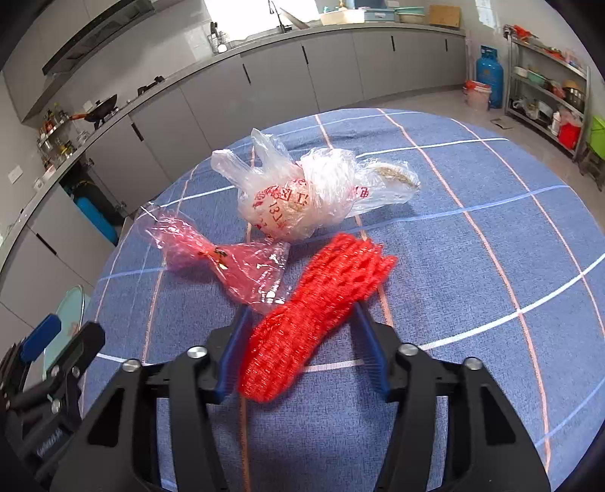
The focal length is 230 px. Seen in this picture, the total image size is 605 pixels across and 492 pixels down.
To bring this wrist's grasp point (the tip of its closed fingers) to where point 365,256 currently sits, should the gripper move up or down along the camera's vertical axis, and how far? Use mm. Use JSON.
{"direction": "up", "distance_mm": 32}

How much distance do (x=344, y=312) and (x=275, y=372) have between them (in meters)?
0.048

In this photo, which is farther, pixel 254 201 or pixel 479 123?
pixel 479 123

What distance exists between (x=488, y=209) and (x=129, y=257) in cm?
35.6

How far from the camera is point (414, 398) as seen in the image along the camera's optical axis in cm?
5.2

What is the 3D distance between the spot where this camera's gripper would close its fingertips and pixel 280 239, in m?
0.050

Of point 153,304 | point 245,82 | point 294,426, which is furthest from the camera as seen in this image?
point 245,82

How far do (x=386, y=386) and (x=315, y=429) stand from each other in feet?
0.204

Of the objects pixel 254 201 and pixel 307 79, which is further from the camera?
pixel 307 79

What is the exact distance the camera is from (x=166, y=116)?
115.4cm

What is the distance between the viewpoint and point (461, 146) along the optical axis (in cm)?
19.1

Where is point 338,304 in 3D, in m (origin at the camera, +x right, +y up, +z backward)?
(0.020, -0.029, -0.118)

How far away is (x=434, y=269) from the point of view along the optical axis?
13.2cm

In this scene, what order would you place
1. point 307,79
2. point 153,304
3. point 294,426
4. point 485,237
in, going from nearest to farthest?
point 294,426
point 485,237
point 153,304
point 307,79

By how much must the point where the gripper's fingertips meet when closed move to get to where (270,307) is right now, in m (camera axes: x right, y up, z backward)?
(-0.018, 0.003, -0.001)

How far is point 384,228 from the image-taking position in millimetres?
163

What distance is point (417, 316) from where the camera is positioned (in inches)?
4.67

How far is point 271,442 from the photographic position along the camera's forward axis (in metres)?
0.094

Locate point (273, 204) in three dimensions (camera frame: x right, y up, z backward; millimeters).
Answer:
(-16, 27, -141)

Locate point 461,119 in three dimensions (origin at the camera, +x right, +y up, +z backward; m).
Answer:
(1.303, 1.036, -1.324)

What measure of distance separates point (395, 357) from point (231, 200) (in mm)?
202

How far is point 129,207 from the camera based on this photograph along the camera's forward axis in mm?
1429

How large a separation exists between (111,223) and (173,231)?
1.894 metres

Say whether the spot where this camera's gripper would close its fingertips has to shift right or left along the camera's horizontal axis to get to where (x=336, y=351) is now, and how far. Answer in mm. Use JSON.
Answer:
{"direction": "right", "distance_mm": 19}

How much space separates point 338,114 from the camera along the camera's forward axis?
0.284 m

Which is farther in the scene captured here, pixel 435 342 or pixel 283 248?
pixel 283 248
